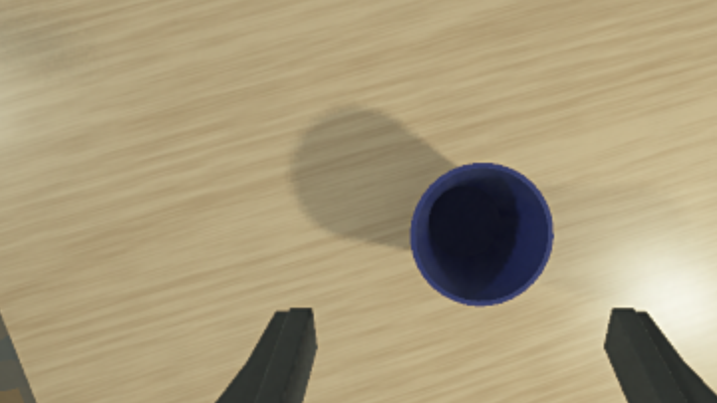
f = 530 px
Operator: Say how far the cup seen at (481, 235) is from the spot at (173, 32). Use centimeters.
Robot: about 24.3cm
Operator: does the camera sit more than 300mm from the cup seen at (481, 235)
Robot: yes
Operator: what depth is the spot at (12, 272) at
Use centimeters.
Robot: about 38.8cm
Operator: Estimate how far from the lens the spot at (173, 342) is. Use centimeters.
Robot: about 38.3cm
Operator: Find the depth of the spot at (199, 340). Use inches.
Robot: about 15.0in
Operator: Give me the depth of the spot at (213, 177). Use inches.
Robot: about 14.7in
